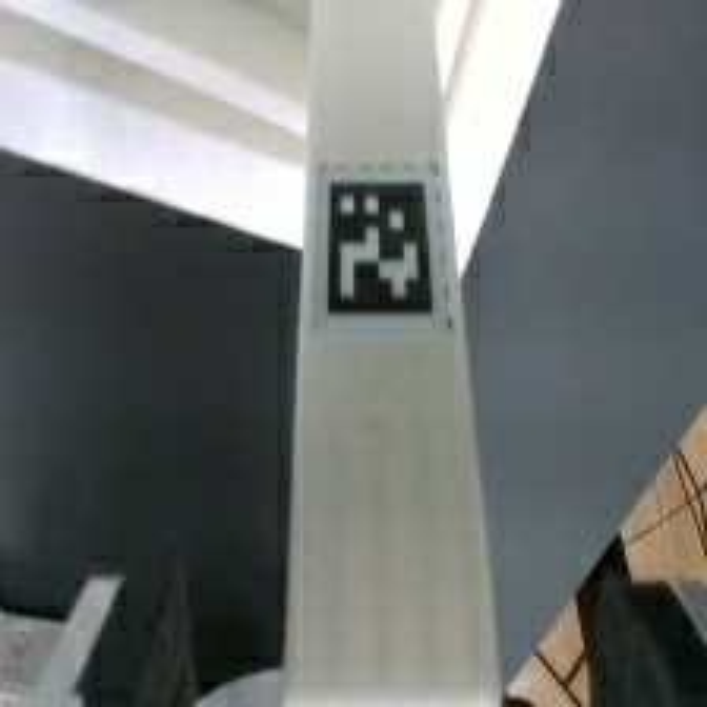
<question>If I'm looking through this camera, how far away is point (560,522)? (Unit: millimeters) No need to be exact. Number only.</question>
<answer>321</answer>
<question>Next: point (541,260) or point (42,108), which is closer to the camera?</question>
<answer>point (42,108)</answer>
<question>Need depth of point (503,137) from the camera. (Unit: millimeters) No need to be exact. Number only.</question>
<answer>162</answer>
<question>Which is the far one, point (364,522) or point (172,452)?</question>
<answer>point (172,452)</answer>
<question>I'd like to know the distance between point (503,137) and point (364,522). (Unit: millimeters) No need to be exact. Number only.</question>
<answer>109</answer>
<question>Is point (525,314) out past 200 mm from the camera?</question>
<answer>yes</answer>
